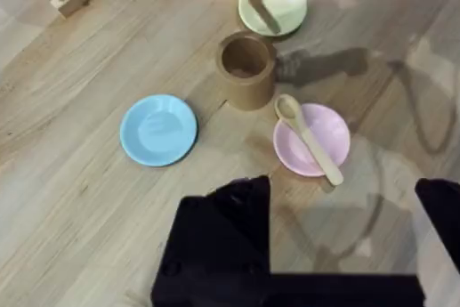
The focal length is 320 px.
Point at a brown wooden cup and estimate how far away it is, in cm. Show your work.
Location: (246, 53)
Endpoints: (243, 108), (247, 31)
Size in the image = sqrt((247 - 243)^2 + (108 - 31)^2) = 77 px
Actual size ≈ 7.6 cm
Depth = focal length * actual size / size in the image = 320 * 7.6 / 77 = 31.6 cm
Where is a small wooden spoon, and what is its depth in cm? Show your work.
Location: (287, 106)
Endpoints: (278, 97), (343, 178)
Size in the image = sqrt((343 - 278)^2 + (178 - 97)^2) = 104 px
Actual size ≈ 10.7 cm
Depth = focal length * actual size / size in the image = 320 * 10.7 / 104 = 32.9 cm
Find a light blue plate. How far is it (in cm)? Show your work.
Location: (159, 127)
Endpoints: (120, 130), (197, 130)
Size in the image = 197 - 120 = 77 px
Actual size ≈ 7.9 cm
Depth = focal length * actual size / size in the image = 320 * 7.9 / 77 = 32.8 cm
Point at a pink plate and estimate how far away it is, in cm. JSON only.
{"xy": [325, 123], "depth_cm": 34.3}
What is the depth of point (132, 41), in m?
0.376
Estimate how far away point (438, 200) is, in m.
0.154
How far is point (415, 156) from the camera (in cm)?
34.1
